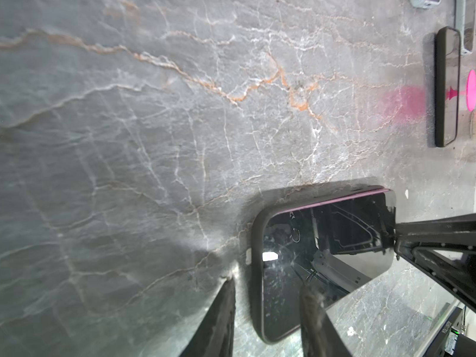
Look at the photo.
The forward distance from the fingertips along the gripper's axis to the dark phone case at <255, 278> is 1.4 centimetres.
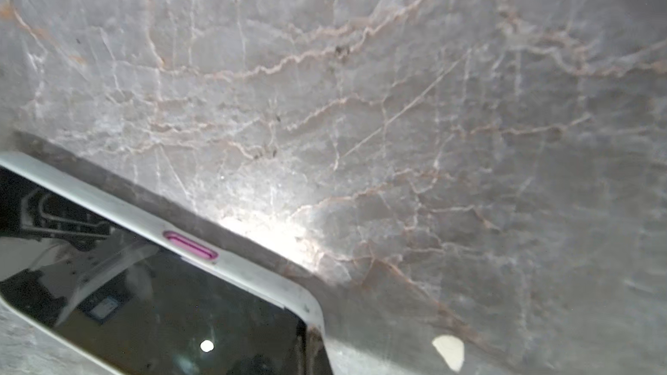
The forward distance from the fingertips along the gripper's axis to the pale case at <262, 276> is 1.5 centimetres.
